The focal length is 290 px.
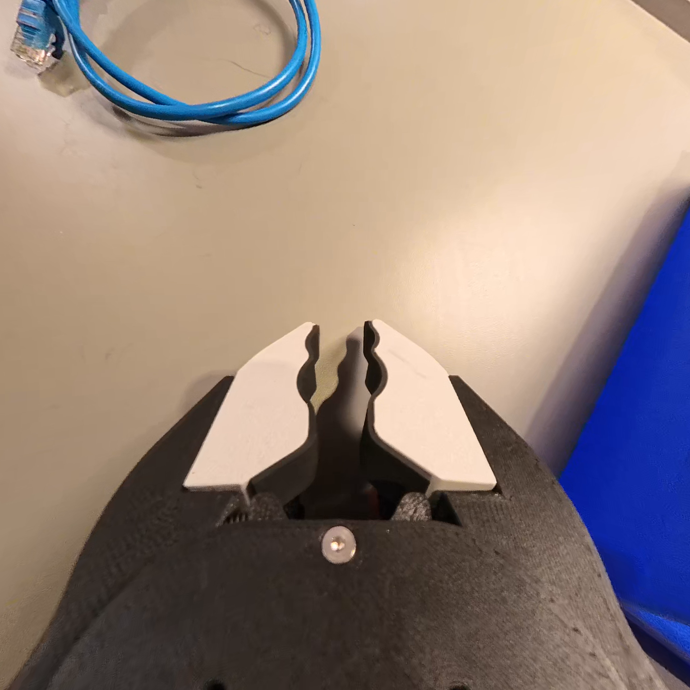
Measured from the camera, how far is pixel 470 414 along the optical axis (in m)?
0.080

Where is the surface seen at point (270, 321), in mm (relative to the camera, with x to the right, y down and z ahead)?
(-38, -12, 148)

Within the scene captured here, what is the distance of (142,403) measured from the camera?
0.132 meters

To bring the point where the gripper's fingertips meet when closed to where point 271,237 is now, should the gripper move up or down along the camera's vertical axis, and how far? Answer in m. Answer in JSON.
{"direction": "up", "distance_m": 0.050}

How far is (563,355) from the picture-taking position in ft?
0.541

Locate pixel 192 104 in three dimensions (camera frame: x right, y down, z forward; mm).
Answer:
(-88, -139, 167)

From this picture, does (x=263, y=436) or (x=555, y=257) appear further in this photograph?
(x=555, y=257)

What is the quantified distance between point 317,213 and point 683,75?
320mm

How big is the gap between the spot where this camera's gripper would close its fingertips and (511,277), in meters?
0.108

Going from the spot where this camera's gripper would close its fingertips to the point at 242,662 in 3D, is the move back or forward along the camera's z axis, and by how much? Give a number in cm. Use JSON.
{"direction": "back", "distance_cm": 10.6}

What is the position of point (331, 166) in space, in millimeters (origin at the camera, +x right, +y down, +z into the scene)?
(-8, -105, 171)

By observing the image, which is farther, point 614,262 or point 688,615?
point 614,262

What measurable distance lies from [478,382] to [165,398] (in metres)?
0.156

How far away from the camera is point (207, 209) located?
15.6cm

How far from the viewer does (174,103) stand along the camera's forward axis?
0.499ft

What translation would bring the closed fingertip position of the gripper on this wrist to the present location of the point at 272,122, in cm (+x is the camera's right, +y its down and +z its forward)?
(-4.2, -12.4, 2.8)

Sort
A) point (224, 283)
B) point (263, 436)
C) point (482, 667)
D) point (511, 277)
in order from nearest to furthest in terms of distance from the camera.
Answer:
point (482, 667) < point (263, 436) < point (224, 283) < point (511, 277)

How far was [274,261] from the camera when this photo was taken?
15.5cm

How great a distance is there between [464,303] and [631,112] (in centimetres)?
21.0

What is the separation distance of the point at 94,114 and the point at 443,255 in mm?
208

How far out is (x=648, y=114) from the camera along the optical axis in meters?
0.214

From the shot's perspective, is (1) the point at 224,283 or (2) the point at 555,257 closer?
(1) the point at 224,283

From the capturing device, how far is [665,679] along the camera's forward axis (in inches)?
5.30

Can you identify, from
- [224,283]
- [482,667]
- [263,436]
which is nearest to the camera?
[482,667]

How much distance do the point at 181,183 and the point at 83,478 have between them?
15.0cm

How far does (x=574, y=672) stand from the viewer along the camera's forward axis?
0.038 meters

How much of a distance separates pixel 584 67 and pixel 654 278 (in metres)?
0.168
